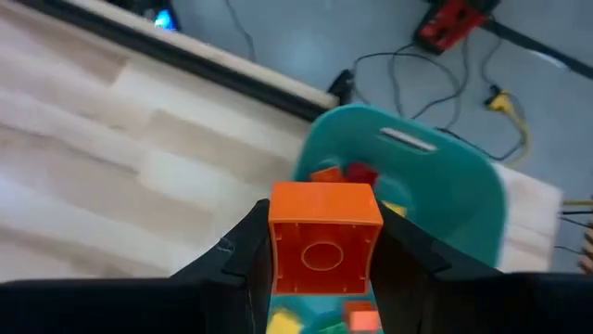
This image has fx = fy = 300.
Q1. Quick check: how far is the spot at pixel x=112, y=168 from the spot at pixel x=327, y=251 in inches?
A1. 12.7

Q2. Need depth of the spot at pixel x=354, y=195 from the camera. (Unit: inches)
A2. 3.8

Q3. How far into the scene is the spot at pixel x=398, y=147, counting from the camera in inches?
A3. 11.8

